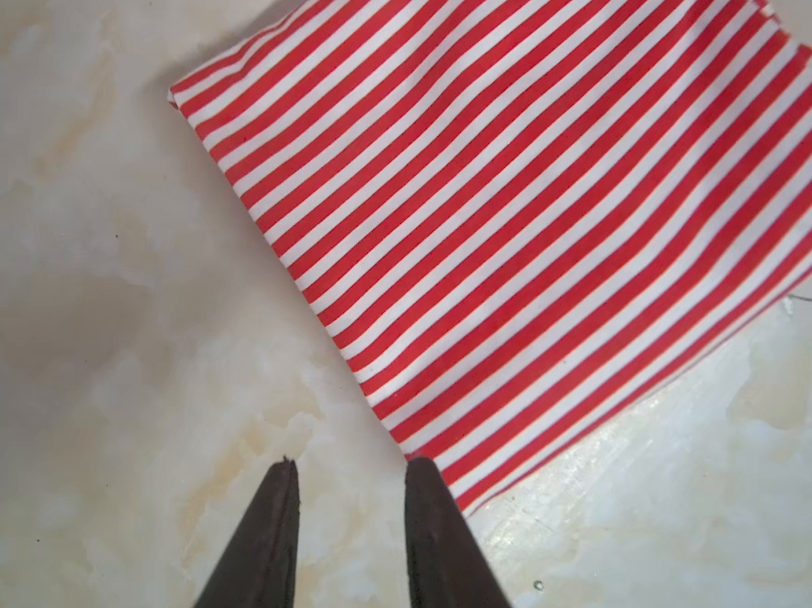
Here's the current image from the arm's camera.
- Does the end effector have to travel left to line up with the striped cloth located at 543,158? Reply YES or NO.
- NO
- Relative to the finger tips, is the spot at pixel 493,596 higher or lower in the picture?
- lower
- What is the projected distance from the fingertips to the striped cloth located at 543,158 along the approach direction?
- 10.5 cm
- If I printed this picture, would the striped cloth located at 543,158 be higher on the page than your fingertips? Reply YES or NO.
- YES
